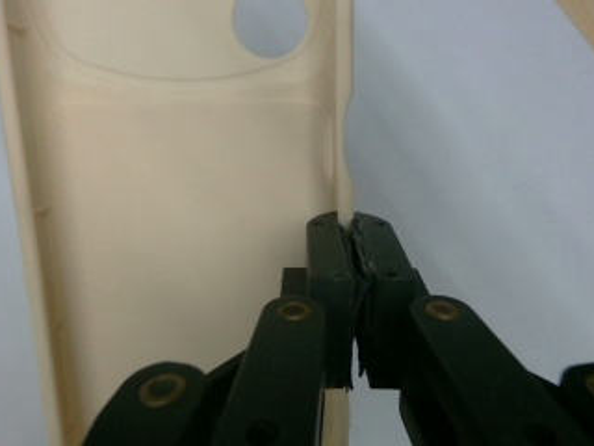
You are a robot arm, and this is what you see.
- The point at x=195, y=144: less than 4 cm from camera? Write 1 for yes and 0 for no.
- 0
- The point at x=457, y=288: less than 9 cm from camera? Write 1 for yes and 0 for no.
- 0
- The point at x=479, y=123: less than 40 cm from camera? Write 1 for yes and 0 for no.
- 1
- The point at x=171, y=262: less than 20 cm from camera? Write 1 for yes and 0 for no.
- 1
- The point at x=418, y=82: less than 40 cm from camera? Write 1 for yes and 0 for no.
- 1
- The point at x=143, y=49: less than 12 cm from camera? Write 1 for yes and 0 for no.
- 1
